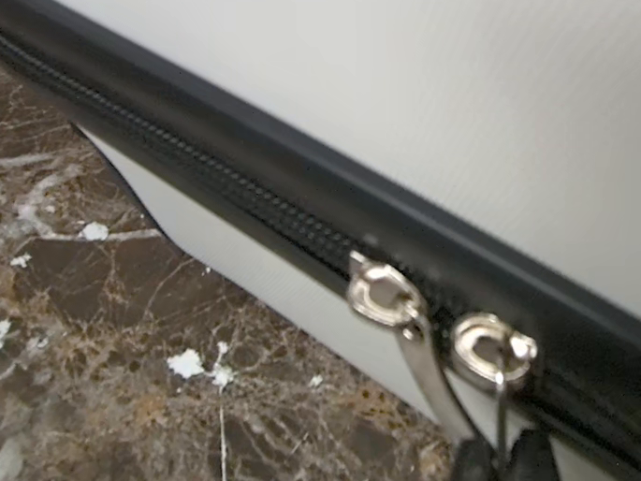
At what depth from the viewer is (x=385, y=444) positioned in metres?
0.196

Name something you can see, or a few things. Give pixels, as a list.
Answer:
- black zippers (190, 154)

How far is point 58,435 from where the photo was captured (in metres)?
0.222

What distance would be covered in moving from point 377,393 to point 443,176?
0.450ft

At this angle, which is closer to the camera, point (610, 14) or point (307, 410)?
point (610, 14)

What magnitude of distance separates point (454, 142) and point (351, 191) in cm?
1.9

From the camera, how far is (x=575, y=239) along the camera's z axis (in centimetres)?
6.7

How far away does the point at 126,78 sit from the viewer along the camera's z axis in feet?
0.351

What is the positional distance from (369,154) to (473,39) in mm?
26

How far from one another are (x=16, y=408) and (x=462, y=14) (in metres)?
0.207

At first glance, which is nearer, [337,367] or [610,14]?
[610,14]

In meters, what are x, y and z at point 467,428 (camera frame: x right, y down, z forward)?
(0.023, 0.026, 0.099)

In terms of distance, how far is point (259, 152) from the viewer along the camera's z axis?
9.4 centimetres

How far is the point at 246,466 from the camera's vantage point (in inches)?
8.02

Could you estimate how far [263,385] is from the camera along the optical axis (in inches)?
8.42

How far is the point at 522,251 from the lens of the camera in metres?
0.074

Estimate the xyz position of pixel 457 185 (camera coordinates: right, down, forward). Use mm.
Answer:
(16, -6, 75)

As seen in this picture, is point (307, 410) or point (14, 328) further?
point (14, 328)
